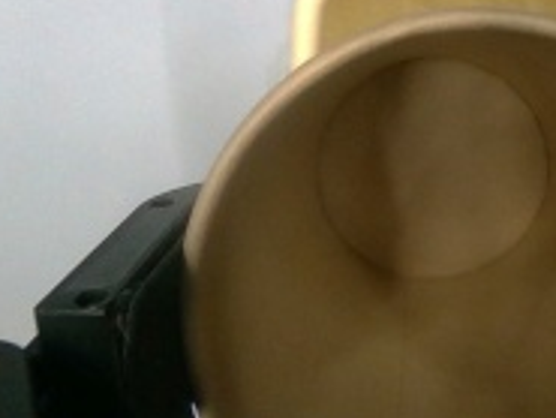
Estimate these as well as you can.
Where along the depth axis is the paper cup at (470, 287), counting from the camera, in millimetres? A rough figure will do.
156

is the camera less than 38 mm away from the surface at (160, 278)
no

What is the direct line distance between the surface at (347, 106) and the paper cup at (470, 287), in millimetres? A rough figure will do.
54

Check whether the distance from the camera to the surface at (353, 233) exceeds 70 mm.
yes

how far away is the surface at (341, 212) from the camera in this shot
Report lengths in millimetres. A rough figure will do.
161

